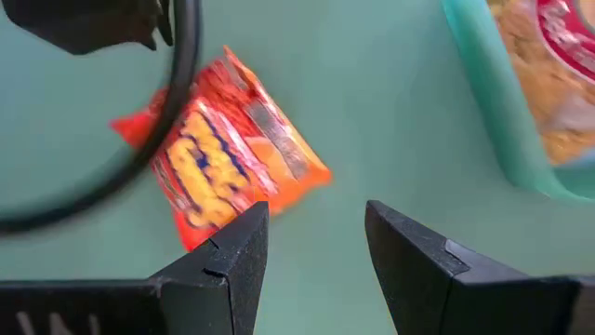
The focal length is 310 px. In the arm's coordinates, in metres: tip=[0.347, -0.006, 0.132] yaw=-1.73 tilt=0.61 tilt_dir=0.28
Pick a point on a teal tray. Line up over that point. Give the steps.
Teal tray: pixel (567, 181)
Going straight down, the gripper lands at: (358, 223)
Gap right in the picture: about 0.113 m
Gap up in the picture: about 0.020 m
Picture right, in the arm's axes = (cos(yaw), sin(yaw)) = (cos(-1.73), sin(-1.73)) = (-0.159, -0.987)
Picture up, in the arm's axes = (-sin(yaw), cos(yaw)) = (0.987, -0.159)
Move = gap right * picture right + gap up * picture up = 0.113 * (-0.159, -0.987) + 0.020 * (0.987, -0.159) = (0.002, -0.115) m
Goal = tip + move = (0.347, -0.006) + (0.002, -0.115) = (0.349, -0.121) m
Length of the move = sqrt(0.002^2 + (-0.115)^2) = 0.115 m
Lined up already (within 0.02 m)? 0.115 >= 0.02, so no
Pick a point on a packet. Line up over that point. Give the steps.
Packet: pixel (236, 159)
Going straight down, the gripper lands at: (358, 223)
Gap right in the picture: about -0.078 m
Gap up in the picture: about 0.043 m
Picture right, in the arm's axes = (cos(yaw), sin(yaw)) = (cos(-1.73), sin(-1.73)) = (-0.159, -0.987)
Picture up, in the arm's axes = (-sin(yaw), cos(yaw)) = (0.987, -0.159)
Move = gap right * picture right + gap up * picture up = -0.078 * (-0.159, -0.987) + 0.043 * (0.987, -0.159) = (0.055, 0.070) m
Goal = tip + move = (0.347, -0.006) + (0.055, 0.070) = (0.402, 0.064) m
Length of the move = sqrt(0.055^2 + 0.070^2) = 0.089 m
Lined up already (within 0.02 m)? 0.089 >= 0.02, so no
